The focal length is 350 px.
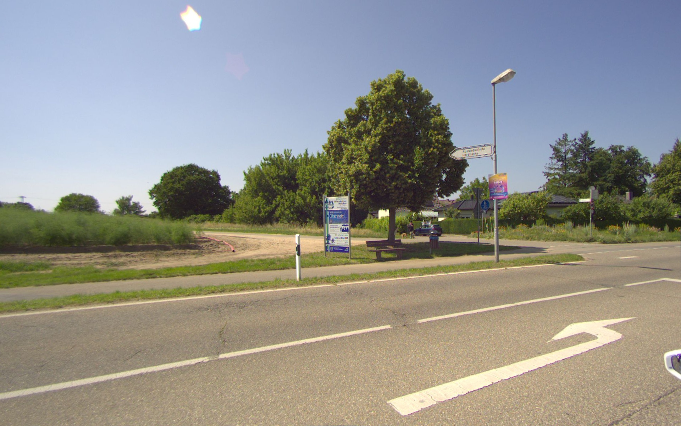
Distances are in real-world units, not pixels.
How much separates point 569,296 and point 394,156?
12964mm

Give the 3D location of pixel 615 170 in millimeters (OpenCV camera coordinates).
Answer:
(57881, -9072, 74068)

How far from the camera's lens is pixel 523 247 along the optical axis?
18177 mm

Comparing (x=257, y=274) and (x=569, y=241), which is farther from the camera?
(x=569, y=241)

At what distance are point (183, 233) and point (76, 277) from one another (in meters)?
8.54

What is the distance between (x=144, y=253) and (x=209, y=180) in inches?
2591

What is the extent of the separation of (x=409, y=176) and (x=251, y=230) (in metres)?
18.5

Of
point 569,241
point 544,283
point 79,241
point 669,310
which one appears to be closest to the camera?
point 669,310

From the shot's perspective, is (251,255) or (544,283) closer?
(544,283)

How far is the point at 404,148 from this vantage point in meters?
18.8

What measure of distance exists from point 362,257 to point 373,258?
22.7 inches

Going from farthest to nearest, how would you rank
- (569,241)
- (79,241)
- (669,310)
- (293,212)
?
(293,212) → (569,241) → (79,241) → (669,310)

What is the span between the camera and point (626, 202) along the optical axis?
41407mm

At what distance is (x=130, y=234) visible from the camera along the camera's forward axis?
17.1 m

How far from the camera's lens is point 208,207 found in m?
79.7

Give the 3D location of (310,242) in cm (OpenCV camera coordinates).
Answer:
(-196, 161, 2123)

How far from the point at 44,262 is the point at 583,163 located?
3319 inches

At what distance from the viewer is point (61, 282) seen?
9394 millimetres

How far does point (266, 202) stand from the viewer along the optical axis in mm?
57059

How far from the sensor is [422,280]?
803 cm

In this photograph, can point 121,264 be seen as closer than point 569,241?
Yes

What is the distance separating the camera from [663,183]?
46701mm

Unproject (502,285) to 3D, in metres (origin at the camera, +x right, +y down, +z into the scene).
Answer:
(3.36, 1.43, 7.38)
